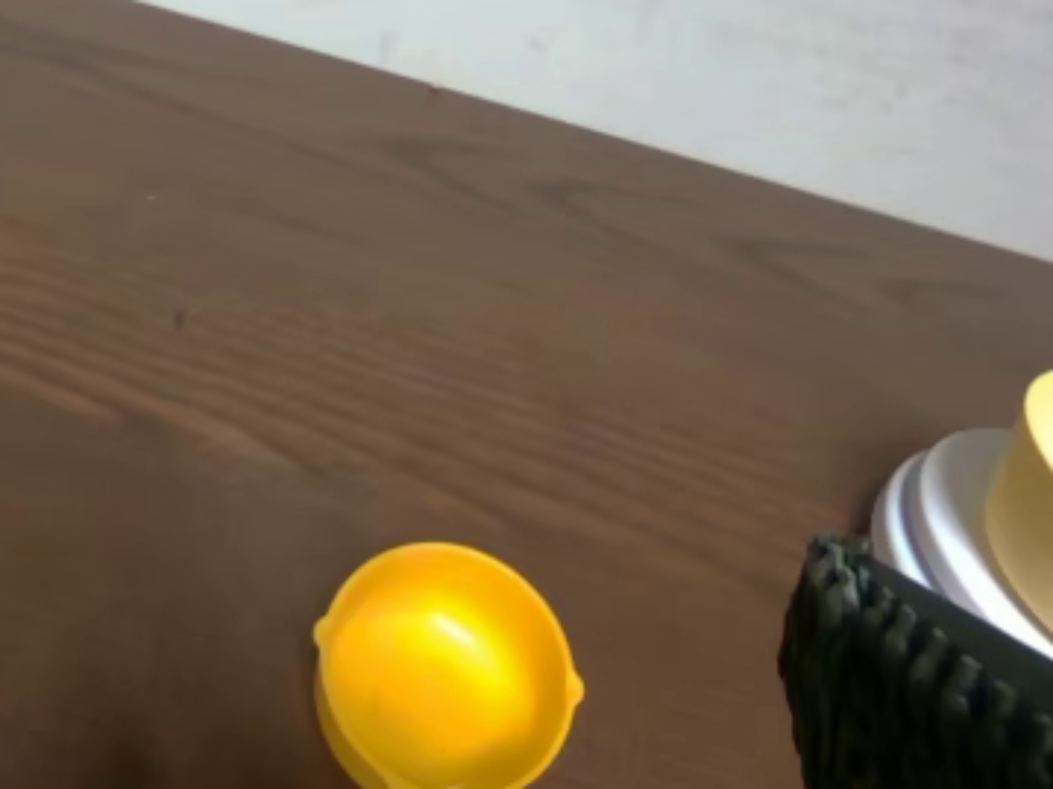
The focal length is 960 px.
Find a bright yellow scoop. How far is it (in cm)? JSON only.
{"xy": [447, 687], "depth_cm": 25.3}
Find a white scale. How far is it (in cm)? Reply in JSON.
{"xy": [928, 508], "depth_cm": 31.9}
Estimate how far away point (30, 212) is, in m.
0.394
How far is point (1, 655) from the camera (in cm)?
23.8
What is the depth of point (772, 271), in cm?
50.7
